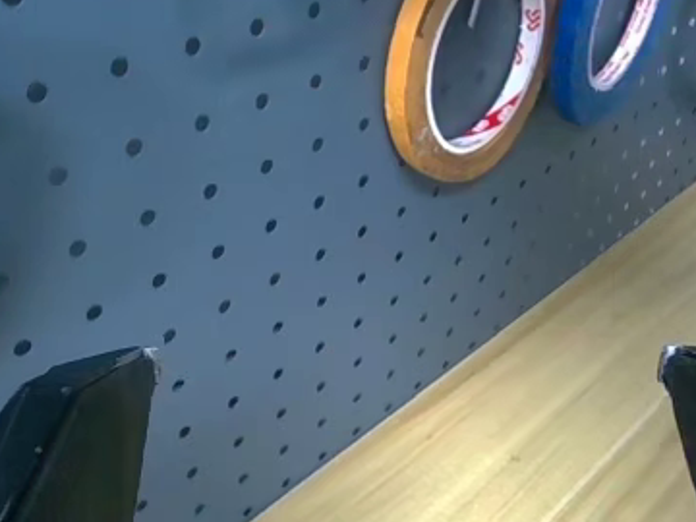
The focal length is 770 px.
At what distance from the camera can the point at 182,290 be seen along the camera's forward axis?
263 mm

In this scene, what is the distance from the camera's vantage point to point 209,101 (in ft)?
0.781

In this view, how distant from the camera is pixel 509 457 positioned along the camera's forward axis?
38.7cm

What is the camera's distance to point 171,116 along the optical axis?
23.0 centimetres

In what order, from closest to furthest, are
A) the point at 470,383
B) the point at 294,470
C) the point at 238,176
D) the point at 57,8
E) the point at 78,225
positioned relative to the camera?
1. the point at 57,8
2. the point at 78,225
3. the point at 238,176
4. the point at 294,470
5. the point at 470,383

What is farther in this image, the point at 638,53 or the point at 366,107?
the point at 638,53

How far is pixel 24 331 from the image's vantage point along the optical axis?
0.223 m

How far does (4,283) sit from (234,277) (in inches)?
3.41

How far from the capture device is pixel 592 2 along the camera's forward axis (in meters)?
0.337

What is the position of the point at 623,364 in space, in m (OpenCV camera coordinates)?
(0.161, 0.061, 0.443)

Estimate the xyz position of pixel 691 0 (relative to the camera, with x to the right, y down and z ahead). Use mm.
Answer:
(203, -154, 458)

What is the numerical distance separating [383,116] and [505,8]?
0.249 ft

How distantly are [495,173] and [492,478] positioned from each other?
152mm

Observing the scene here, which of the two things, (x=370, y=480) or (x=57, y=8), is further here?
(x=370, y=480)

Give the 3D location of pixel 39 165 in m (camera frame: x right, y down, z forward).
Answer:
(-0.083, -0.025, 0.206)

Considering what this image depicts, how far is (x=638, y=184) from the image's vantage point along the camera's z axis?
1.729 ft

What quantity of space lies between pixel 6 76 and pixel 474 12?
0.186 meters

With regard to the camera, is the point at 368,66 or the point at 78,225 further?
the point at 368,66

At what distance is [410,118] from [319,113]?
4.0cm

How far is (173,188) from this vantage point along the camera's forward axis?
24.2 centimetres

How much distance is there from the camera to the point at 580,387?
42.7 cm

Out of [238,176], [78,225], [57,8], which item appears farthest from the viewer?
[238,176]
